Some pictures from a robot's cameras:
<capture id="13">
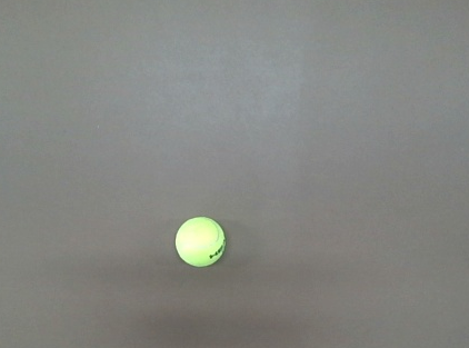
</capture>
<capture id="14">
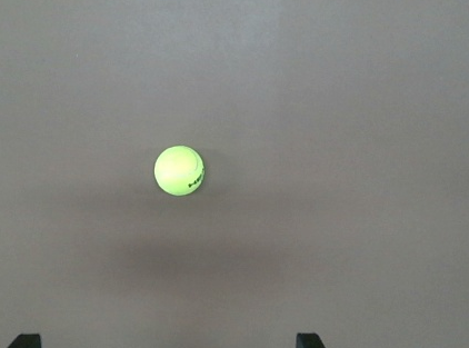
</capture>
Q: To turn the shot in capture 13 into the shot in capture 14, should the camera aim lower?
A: yes
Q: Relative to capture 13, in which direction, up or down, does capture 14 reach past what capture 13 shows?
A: down
